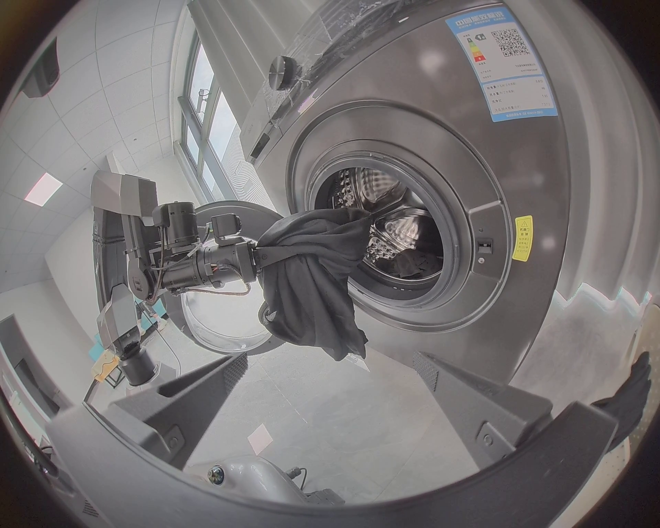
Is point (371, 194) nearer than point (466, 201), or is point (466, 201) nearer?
point (466, 201)

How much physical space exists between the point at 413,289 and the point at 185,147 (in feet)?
13.541

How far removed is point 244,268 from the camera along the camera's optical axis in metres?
0.188

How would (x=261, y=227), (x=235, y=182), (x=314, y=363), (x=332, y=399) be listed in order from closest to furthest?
(x=261, y=227) → (x=332, y=399) → (x=314, y=363) → (x=235, y=182)

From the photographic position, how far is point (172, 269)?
0.183 meters

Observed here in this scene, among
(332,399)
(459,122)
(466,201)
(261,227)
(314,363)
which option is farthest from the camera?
(314,363)

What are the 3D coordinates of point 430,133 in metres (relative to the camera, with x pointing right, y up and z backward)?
(0.105, 0.137, -0.146)

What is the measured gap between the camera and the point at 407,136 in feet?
0.550

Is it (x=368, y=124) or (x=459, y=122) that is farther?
(x=368, y=124)

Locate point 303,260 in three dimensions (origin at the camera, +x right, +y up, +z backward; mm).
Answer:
(-33, 5, -219)

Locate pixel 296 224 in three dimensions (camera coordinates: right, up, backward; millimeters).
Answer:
(-41, 48, -211)

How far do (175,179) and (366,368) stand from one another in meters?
4.078

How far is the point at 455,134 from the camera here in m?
0.128

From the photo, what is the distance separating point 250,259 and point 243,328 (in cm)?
38.0

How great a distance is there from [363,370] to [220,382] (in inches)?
24.35

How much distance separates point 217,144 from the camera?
1.824 metres

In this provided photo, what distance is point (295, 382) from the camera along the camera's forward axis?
634mm

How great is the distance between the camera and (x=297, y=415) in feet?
1.655

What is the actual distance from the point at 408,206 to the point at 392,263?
19.2cm

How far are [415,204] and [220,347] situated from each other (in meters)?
0.688

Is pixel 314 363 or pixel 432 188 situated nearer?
pixel 432 188

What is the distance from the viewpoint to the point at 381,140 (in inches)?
7.64

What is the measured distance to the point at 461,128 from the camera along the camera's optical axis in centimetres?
12.0
